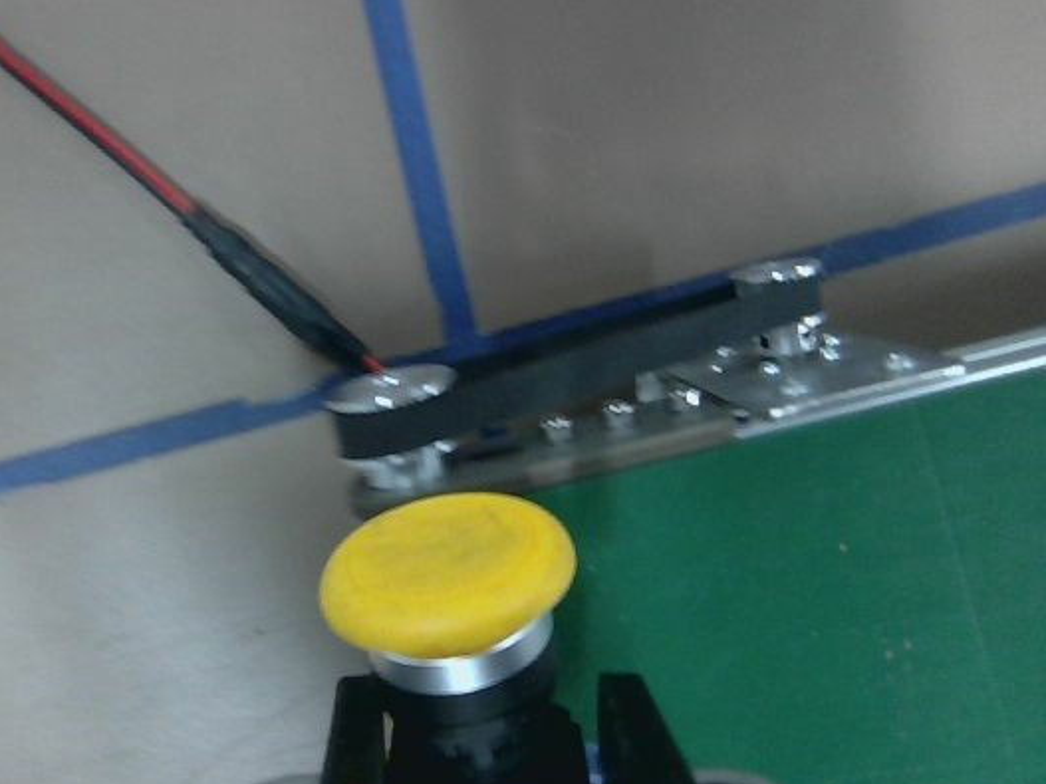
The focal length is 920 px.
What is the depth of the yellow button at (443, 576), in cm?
14.0
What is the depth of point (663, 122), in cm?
25.2
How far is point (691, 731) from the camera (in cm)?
20.9
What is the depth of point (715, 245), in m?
0.260
